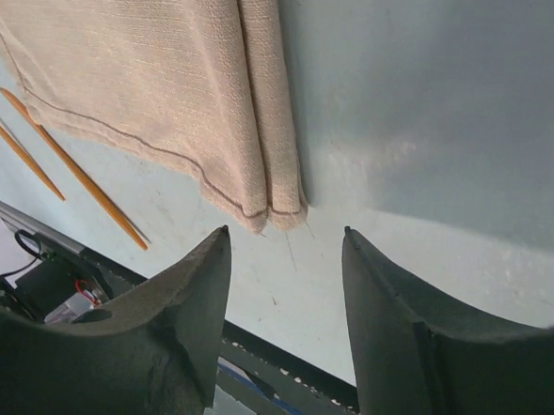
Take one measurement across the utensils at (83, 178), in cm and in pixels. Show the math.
True size ≈ 18.4 cm
Edge pixels: (0, 88), (147, 247)
Size in pixels = √((147 − 0)² + (247 − 88)²) = 217 px
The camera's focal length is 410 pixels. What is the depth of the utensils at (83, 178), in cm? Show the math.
Depth = focal length × true size / size in pixels = 410 × 18.4 / 217 = 34.8 cm
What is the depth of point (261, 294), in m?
0.261
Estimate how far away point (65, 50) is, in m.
0.235
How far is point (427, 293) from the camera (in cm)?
8.8
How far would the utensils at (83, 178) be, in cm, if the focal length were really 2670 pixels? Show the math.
Depth = focal length × true size / size in pixels = 2670 × 18.4 / 217 = 226.4 cm
